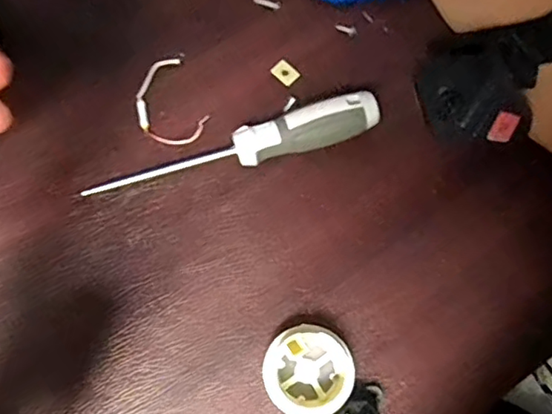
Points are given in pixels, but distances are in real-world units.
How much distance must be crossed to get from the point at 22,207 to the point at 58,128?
54 millimetres

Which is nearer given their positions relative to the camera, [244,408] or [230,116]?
[244,408]

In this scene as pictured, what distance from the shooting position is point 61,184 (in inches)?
13.62

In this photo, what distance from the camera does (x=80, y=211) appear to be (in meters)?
0.342

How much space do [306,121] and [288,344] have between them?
12.7 cm

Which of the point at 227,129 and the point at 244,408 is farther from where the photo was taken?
the point at 227,129

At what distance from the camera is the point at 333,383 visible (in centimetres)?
31.9

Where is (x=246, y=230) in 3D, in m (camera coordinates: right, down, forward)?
(-0.017, 0.014, 0.341)

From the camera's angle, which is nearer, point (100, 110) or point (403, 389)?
point (403, 389)

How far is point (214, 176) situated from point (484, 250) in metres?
0.165

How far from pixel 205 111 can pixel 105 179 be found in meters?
0.074

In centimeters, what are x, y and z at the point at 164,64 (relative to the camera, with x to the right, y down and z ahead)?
(-7.1, -9.1, 36.4)

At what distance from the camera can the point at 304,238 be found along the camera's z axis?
34.3 centimetres

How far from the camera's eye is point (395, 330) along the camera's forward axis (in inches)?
13.00

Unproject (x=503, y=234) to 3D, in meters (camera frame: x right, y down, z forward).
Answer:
(0.132, 0.016, 0.336)

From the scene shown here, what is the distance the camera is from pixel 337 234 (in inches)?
13.56

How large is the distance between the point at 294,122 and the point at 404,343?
0.142 metres

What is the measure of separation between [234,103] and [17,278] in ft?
0.548

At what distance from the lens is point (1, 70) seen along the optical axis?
0.491 ft

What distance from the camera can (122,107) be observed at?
36.0 centimetres

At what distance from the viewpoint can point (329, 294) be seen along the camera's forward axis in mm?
335
